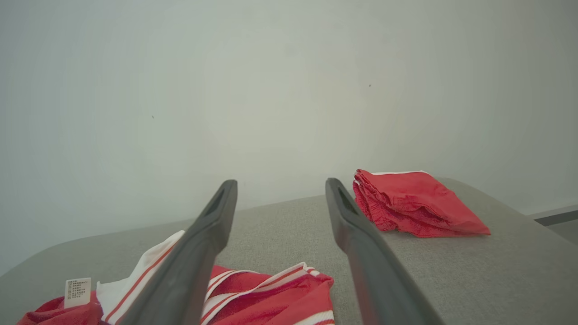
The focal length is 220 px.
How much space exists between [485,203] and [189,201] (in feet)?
2.330

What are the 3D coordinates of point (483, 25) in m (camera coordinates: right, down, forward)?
(0.462, -0.367, 0.501)

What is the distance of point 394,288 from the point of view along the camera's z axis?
6.0 cm

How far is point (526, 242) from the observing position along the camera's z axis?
0.266m

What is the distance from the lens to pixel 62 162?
0.648 metres

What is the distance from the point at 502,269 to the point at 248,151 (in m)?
0.550

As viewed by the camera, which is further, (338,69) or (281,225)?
(338,69)

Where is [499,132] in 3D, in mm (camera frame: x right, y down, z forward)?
(565, -125, 575)

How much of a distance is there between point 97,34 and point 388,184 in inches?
30.25

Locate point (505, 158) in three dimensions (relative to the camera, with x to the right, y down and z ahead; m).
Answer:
(0.602, -0.057, 0.595)

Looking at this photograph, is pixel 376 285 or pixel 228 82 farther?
pixel 228 82

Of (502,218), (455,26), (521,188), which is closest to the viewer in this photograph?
(502,218)

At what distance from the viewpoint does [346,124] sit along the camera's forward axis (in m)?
0.584

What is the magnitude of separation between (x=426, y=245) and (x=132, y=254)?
492mm

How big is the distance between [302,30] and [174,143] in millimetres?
442

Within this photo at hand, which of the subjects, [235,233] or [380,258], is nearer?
[380,258]

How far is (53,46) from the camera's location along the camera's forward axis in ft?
1.786

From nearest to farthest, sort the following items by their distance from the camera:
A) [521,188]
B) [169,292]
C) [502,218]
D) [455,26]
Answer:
[169,292] → [502,218] → [455,26] → [521,188]

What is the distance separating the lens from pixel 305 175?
63.5cm

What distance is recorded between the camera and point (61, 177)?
26.12 inches

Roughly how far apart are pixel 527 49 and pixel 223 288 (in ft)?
2.755

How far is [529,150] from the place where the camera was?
585 mm

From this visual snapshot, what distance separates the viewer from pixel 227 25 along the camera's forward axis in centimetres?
51.9
